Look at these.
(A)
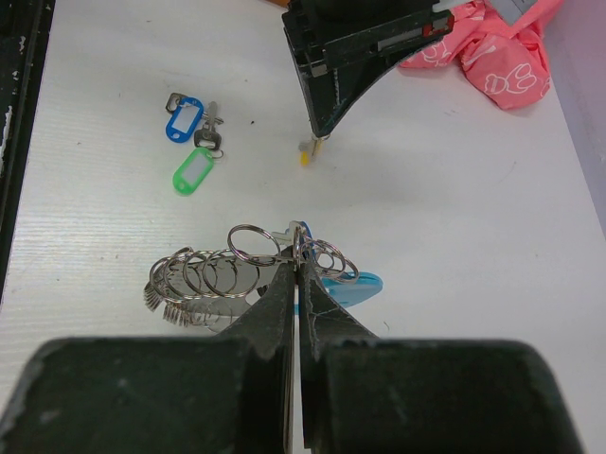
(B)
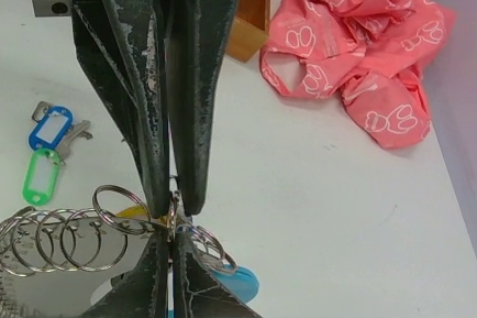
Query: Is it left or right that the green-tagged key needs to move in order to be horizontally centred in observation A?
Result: right
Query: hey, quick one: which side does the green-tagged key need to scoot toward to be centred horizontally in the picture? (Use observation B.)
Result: right
